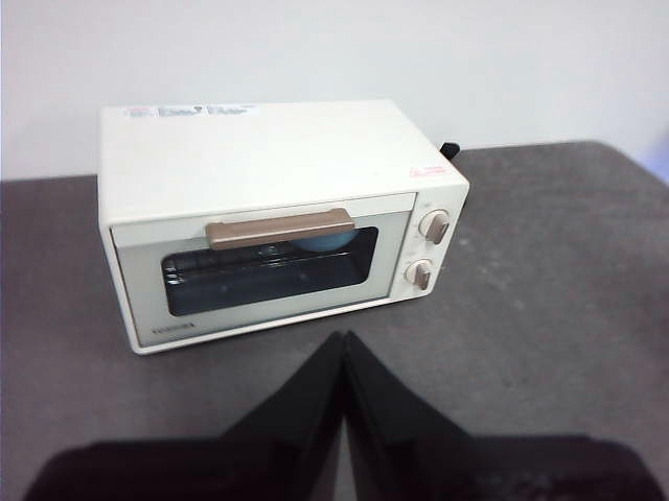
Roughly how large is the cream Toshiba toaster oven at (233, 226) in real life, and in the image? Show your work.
Physical span ≈ 35.2 cm
Edges: (100, 231), (457, 219)
Span in the image = √((457 − 100)² + (231 − 219)²) = 357 px
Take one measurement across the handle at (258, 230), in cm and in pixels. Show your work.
Physical span ≈ 13.2 cm
Edges: (207, 237), (351, 219)
Span in the image = √((351 − 207)² + (237 − 219)²) = 145 px
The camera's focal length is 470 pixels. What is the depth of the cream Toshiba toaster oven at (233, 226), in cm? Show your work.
Depth = focal length × physical span / span in the image = 470 × 35.2 / 357 = 46.3 cm
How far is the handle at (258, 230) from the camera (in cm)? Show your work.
Depth = focal length × physical span / span in the image = 470 × 13.2 / 145 = 42.8 cm
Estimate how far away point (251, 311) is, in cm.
52.6
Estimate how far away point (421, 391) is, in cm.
54.4
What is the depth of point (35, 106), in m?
0.666
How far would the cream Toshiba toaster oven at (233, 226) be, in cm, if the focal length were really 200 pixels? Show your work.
Depth = focal length × physical span / span in the image = 200 × 35.2 / 357 = 19.7 cm
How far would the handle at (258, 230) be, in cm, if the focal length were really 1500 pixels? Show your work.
Depth = focal length × physical span / span in the image = 1500 × 13.2 / 145 = 136.6 cm
